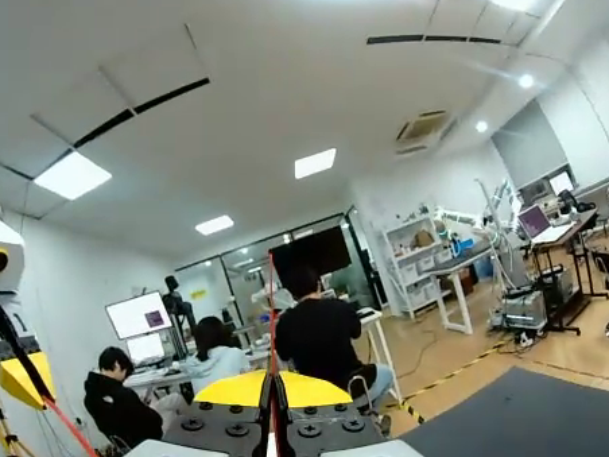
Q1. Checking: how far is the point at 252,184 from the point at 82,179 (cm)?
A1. Approximately 226 centimetres

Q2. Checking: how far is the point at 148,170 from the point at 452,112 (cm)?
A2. Approximately 398 centimetres

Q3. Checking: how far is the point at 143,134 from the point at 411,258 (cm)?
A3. Approximately 420 centimetres

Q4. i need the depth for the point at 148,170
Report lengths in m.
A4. Approximately 2.53 metres

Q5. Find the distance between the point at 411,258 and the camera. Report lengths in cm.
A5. Approximately 451 centimetres

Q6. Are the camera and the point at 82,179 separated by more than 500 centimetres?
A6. Nope

